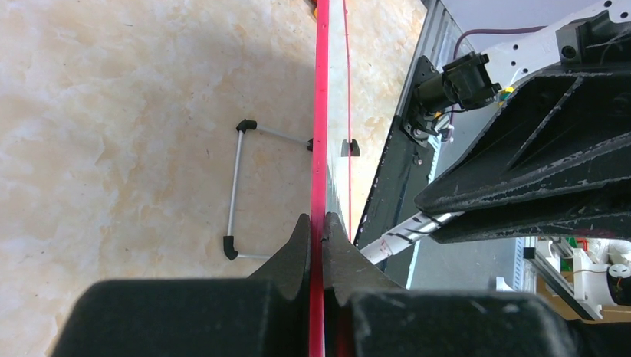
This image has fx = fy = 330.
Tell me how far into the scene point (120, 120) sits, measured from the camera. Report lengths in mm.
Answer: 306 mm
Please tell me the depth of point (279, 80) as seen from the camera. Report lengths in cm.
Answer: 43.2 cm
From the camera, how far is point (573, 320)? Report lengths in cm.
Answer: 92.3 cm
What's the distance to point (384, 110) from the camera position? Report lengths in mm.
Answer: 561 mm
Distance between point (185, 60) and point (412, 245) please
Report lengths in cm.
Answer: 41.9 cm
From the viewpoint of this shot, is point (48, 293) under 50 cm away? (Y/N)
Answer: Y
